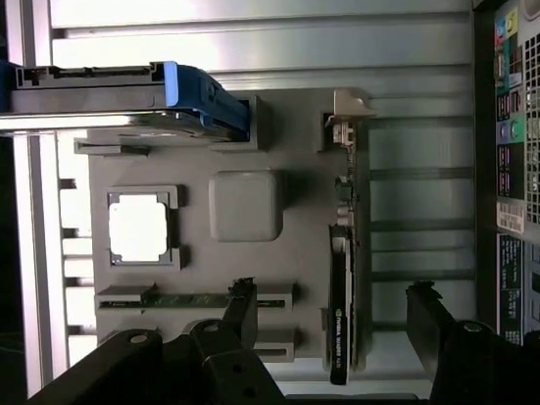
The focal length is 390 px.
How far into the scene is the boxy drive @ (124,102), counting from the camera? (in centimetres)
14.7 centimetres, roughly.
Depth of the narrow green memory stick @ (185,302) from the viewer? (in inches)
The depth is 11.1 inches.
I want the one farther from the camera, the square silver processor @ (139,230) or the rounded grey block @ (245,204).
The square silver processor.
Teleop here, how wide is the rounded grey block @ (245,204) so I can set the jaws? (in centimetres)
Best guess: 3.0 centimetres.
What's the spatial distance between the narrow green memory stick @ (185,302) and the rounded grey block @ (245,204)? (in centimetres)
The distance is about 16.4 centimetres.
